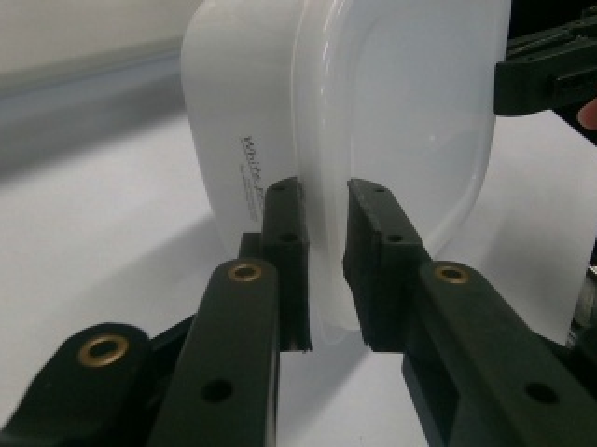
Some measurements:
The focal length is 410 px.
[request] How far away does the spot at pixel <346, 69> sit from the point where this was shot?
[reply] 10.8 cm
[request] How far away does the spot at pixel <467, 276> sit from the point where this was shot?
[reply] 7.2 cm
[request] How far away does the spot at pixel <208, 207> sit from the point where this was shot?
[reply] 20.5 cm
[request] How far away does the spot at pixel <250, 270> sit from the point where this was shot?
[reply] 7.5 cm
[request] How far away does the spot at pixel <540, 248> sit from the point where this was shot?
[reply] 30.4 cm
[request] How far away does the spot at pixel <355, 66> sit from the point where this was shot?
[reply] 11.4 cm
